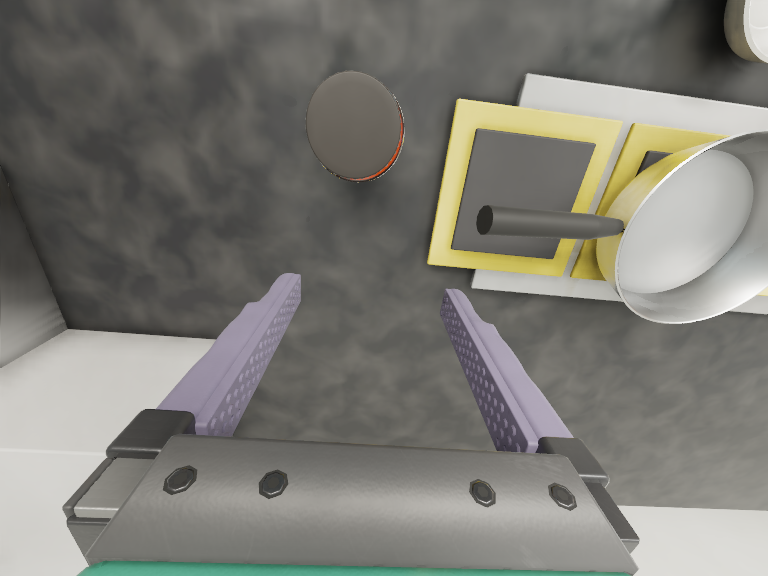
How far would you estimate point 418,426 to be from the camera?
431 mm

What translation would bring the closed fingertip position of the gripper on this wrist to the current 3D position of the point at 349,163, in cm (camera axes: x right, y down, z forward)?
(-1.5, -8.2, 1.6)

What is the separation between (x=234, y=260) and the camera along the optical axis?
31.4 cm

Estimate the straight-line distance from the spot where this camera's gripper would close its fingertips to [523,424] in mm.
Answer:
103

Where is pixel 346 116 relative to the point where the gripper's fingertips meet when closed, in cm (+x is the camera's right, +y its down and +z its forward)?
(-1.6, -10.6, 0.5)

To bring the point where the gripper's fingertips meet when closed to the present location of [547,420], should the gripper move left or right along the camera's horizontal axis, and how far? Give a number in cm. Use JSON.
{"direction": "right", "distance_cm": 5.3}

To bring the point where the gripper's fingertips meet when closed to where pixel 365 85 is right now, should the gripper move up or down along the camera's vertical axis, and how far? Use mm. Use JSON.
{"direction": "up", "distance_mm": 120}

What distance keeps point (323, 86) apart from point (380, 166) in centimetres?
5.3

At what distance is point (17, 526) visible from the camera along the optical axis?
256 mm

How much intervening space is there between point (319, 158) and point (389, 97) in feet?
0.18

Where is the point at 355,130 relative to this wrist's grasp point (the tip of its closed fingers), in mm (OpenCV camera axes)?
(-11, -99, 9)

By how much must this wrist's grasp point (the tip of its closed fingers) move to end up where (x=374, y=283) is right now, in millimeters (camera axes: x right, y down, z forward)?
(-4, -9, 162)

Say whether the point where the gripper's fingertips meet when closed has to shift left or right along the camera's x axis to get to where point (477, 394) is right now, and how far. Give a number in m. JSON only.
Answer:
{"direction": "right", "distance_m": 0.042}

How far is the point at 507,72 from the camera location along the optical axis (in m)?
0.25

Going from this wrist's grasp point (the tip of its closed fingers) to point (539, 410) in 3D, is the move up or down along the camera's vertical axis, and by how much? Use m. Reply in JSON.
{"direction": "down", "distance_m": 0.033}

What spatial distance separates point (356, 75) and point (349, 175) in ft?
0.17

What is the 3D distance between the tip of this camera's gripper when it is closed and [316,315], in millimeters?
195

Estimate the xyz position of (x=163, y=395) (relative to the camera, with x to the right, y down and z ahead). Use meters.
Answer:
(-0.206, 0.101, 0.273)

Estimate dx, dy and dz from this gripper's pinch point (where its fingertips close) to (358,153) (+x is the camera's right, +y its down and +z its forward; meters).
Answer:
(-0.009, -0.088, 0.014)

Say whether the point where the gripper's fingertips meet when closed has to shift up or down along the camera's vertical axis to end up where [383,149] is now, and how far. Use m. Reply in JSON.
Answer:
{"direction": "up", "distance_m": 0.090}
